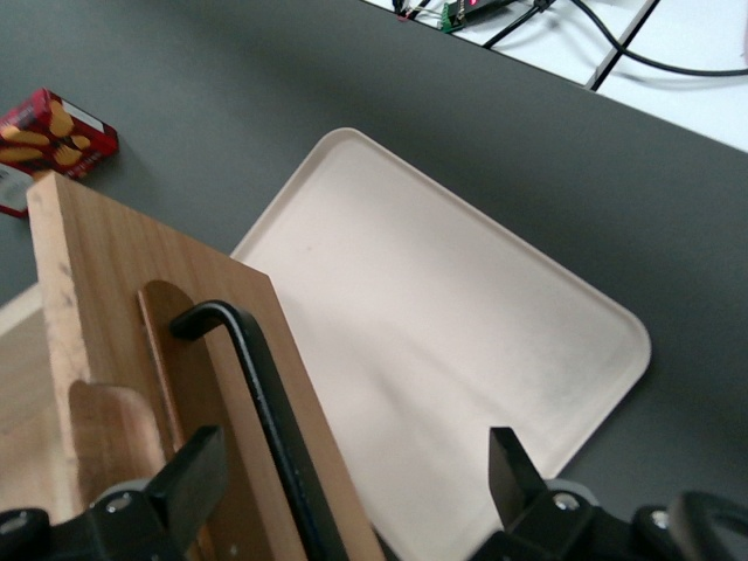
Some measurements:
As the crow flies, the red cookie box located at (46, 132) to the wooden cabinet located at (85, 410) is 574 mm.
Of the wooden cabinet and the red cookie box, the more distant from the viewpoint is the red cookie box.
